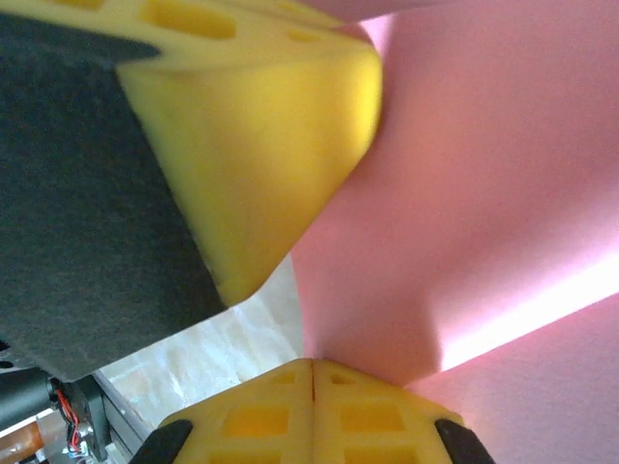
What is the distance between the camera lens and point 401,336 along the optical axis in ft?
0.245

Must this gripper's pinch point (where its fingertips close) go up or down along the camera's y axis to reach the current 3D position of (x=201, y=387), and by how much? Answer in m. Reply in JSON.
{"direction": "down", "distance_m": 0.023}

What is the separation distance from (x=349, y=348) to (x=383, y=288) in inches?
0.75

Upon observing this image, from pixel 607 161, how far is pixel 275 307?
7.6cm

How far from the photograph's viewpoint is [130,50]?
0.109 ft

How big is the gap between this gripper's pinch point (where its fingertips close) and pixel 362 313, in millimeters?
25

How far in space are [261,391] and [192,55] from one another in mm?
60

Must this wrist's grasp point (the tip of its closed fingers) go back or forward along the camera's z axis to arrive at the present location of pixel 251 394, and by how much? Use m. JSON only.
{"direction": "back", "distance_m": 0.021}

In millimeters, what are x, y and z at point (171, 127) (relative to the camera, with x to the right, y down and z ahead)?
(-13, -10, 34)

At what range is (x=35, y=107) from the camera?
3.0cm

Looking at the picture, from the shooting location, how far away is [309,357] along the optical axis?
0.096 meters

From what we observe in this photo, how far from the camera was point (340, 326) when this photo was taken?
0.086m

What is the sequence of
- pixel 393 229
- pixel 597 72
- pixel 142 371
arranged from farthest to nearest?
1. pixel 142 371
2. pixel 393 229
3. pixel 597 72

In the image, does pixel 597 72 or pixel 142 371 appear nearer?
pixel 597 72

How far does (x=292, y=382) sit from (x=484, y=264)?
0.044 metres

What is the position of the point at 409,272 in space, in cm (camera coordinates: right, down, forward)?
(1.8, 0.7, 7.0)

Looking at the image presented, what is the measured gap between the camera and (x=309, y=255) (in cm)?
8.7

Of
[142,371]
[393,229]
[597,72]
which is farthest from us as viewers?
[142,371]

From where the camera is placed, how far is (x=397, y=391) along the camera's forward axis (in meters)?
0.073

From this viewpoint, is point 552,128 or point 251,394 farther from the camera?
point 251,394

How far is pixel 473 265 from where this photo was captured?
6.1cm

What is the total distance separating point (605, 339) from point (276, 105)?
0.175 ft

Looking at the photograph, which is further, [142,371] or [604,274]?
[142,371]

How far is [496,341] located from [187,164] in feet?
0.180

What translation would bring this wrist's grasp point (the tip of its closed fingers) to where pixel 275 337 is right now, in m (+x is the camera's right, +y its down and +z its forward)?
(-0.010, -0.008, 0.010)

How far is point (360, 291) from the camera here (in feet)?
0.259

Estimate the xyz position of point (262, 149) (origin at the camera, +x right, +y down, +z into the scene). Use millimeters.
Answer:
(-5, -10, 42)
